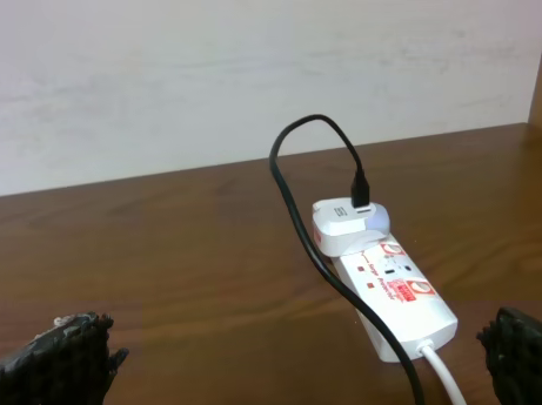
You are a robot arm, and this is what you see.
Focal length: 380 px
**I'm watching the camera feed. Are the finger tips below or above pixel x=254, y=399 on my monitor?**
Above

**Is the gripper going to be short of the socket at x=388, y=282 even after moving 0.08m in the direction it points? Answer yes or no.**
Yes

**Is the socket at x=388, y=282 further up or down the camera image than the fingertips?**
Up

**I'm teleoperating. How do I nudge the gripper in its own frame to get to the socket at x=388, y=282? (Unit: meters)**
right by 0.081, down by 0.116 and forward by 0.192

